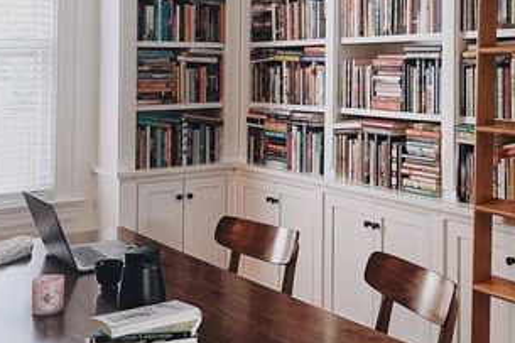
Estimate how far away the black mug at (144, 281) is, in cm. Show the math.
Endpoints: (143, 246), (142, 307)
Physical span ≈ 16.2 cm
Span in the image = sqrt((143 - 142)^2 + (307 - 246)^2) = 61 px
Focal length ≈ 820 px
Distance = focal length * physical span / span in the image = 820 * 16.2 / 61 = 217.8 cm
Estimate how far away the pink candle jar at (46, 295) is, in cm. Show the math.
Endpoints: (47, 273), (47, 317)
Physical span ≈ 11.7 cm
Span in the image = 317 - 273 = 44 px
Distance = focal length * physical span / span in the image = 820 * 11.7 / 44 = 218.0 cm
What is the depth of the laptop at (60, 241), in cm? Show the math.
Endpoints: (23, 193), (128, 249)
Physical span ≈ 38.7 cm
Span in the image = sqrt((128 - 23)^2 + (249 - 193)^2) = 119 px
Distance = focal length * physical span / span in the image = 820 * 38.7 / 119 = 266.7 cm
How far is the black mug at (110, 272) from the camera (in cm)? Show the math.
Endpoints: (108, 258), (108, 290)
Physical span ≈ 9.6 cm
Span in the image = 290 - 258 = 32 px
Distance = focal length * physical span / span in the image = 820 * 9.6 / 32 = 246.0 cm
